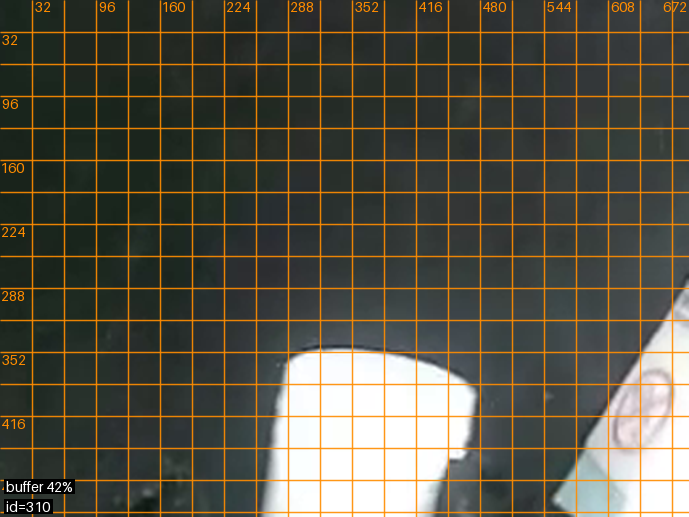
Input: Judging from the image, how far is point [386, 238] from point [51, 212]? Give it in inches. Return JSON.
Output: {"answer_in": 1.4}
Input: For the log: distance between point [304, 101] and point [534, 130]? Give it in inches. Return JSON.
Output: {"answer_in": 1.0}
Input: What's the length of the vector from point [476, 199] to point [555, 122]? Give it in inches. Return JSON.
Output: {"answer_in": 0.5}
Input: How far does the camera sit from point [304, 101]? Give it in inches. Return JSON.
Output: {"answer_in": 5.1}
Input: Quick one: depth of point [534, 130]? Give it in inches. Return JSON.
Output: {"answer_in": 5.2}
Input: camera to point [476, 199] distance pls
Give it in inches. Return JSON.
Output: {"answer_in": 5.2}
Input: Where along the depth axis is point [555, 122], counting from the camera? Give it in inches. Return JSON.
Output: {"answer_in": 5.2}
